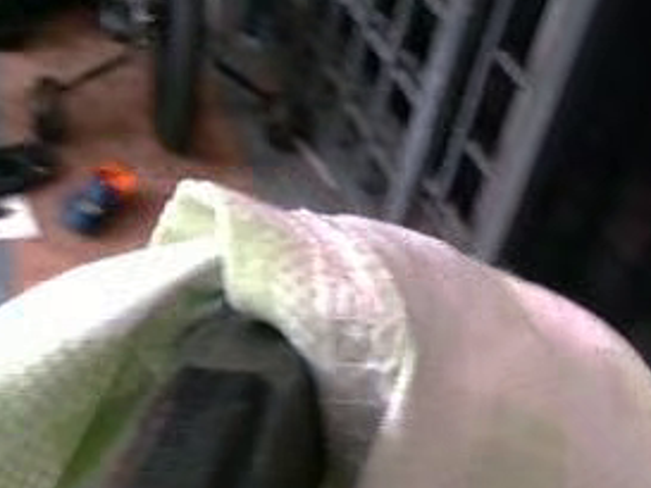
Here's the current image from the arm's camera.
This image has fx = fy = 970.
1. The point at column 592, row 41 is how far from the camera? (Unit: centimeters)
~102.3 cm
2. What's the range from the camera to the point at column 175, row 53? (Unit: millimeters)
~1408 mm
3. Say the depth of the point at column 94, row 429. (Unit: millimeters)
~92 mm
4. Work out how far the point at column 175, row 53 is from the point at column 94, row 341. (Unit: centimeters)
~135.7 cm
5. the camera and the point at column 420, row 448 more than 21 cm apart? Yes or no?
No
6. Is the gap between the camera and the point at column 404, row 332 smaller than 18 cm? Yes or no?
Yes
